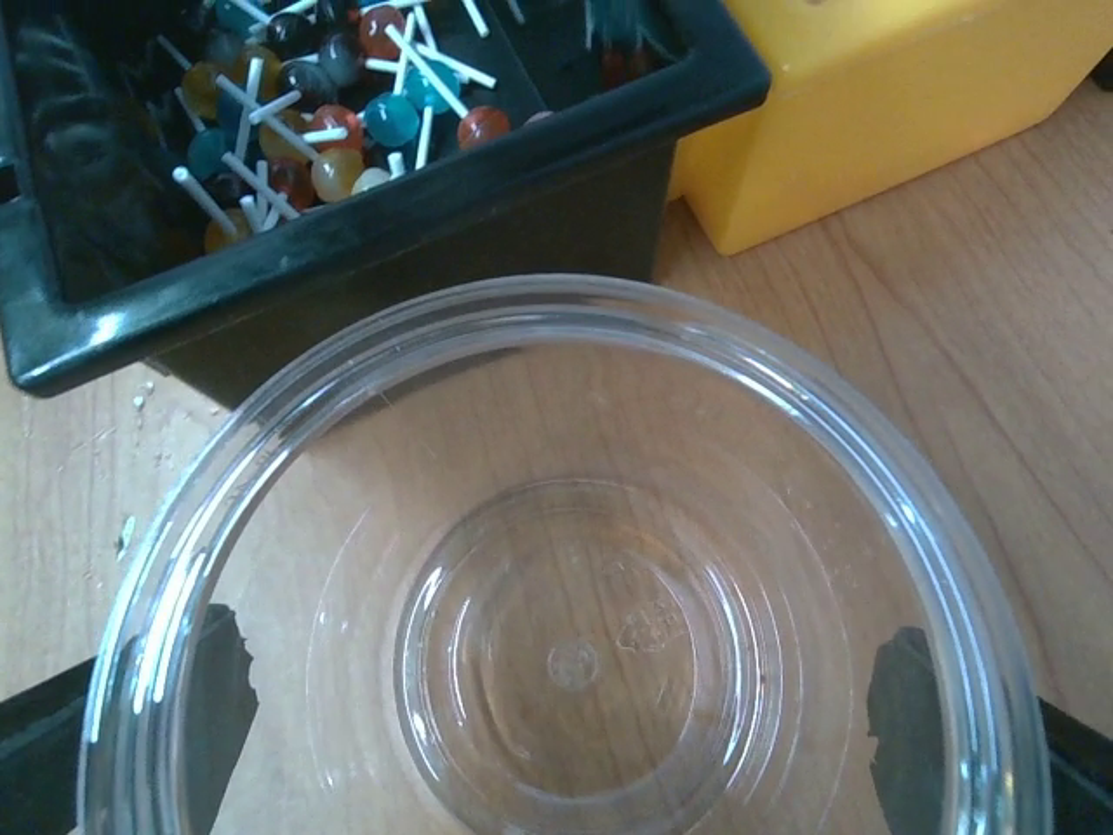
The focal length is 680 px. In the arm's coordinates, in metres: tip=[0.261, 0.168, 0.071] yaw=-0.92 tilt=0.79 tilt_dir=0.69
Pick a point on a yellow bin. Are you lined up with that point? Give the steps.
Yellow bin: pixel (891, 87)
Going straight down, the gripper lands at: (574, 657)
Error right in the picture: about 0.064 m
Error up in the picture: about 0.107 m
Picture right, in the arm's axes = (cos(yaw), sin(yaw)) = (cos(-0.92), sin(-0.92)) = (0.606, -0.796)
Picture up, in the arm's axes = (-sin(yaw), cos(yaw)) = (0.796, 0.606)
Move = error right * picture right + error up * picture up = 0.064 * (0.606, -0.796) + 0.107 * (0.796, 0.606) = (0.124, 0.014) m
Target = tip + move = (0.261, 0.168) + (0.124, 0.014) = (0.385, 0.182) m
Length of the move = sqrt(0.124^2 + 0.014^2) = 0.125 m
Lined up (within 0.02 m)? 0.125 >= 0.02, so no
